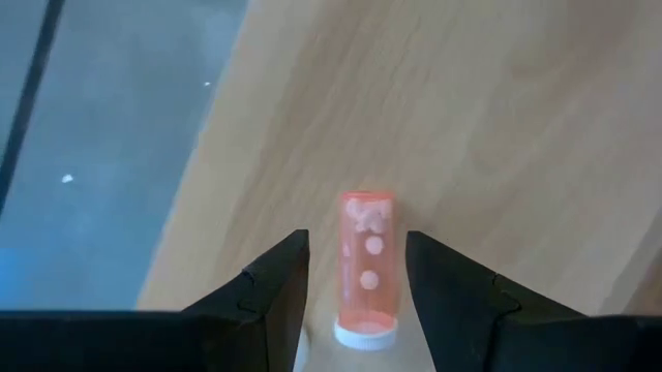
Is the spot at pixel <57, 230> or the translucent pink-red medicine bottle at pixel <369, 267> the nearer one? the translucent pink-red medicine bottle at pixel <369, 267>
